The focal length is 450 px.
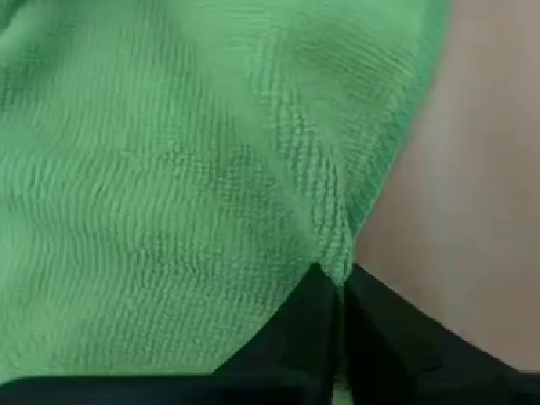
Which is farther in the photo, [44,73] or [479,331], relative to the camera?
[44,73]

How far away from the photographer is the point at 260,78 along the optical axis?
0.341 feet

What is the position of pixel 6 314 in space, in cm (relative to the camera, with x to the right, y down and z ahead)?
(-6.3, 2.7, 10.9)

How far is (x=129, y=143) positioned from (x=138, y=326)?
1.74 inches

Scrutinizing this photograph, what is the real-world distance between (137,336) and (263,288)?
1.25 inches

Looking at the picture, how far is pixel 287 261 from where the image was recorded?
105mm

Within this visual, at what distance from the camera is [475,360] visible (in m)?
0.06

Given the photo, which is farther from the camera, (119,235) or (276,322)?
(119,235)

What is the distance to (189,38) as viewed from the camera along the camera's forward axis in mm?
111

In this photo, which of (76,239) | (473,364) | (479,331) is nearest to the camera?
(473,364)

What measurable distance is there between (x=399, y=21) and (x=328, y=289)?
64 millimetres

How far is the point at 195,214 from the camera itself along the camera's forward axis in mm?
107

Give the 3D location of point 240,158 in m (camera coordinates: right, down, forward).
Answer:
(-0.007, -0.010, 0.107)

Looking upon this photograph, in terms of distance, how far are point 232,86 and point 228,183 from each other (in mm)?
23

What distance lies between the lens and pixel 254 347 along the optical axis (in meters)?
0.07

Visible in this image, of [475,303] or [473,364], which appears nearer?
[473,364]

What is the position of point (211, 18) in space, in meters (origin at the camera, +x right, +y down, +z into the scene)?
(-0.014, -0.044, 0.109)

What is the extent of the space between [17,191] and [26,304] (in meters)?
0.03

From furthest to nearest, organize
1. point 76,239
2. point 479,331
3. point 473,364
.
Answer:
point 76,239
point 479,331
point 473,364

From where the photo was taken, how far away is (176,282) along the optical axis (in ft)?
0.35

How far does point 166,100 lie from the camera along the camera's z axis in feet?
0.37

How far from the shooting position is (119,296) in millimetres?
108

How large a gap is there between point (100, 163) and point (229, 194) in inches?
1.29
